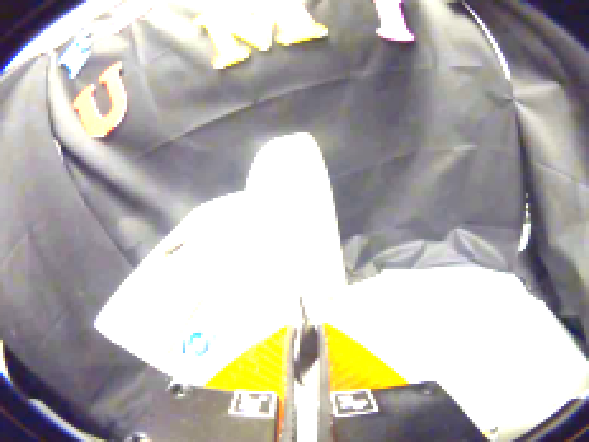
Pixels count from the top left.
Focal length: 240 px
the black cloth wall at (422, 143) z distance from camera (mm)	841
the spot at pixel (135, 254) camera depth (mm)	1035
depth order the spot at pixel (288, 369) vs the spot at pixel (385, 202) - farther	spot at pixel (385, 202)
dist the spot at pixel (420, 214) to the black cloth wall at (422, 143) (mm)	386
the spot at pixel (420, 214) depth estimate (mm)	1029
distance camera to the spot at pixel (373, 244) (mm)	1142
